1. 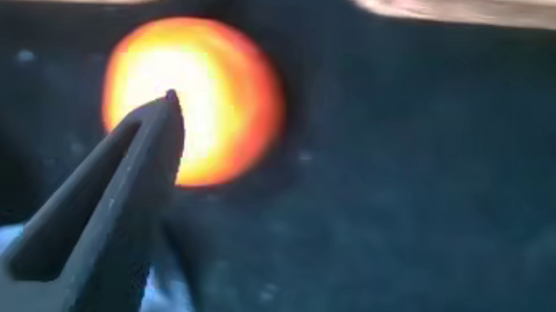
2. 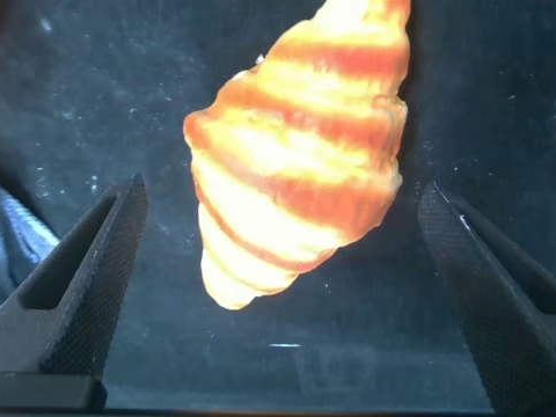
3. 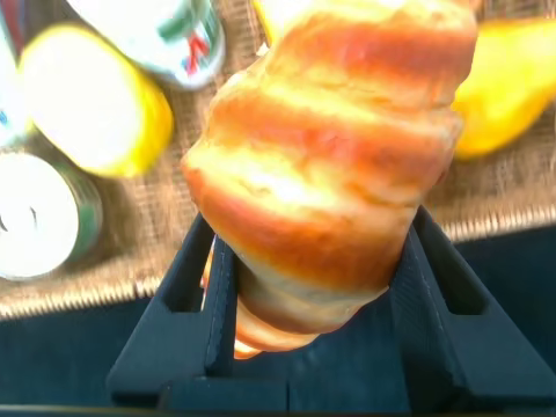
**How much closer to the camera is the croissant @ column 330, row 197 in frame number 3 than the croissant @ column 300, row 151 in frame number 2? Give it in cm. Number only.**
4.2

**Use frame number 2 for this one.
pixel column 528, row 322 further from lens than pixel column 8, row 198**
No

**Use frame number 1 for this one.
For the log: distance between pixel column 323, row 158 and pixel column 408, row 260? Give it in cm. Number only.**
6.6

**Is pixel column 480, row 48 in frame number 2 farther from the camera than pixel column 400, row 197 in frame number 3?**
Yes

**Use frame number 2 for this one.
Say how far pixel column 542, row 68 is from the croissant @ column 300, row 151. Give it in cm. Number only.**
9.6

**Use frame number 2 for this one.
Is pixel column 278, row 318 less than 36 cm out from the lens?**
Yes

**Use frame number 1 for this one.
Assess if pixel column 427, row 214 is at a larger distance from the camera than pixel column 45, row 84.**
No

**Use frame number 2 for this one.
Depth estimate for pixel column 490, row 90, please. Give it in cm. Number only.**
14.7

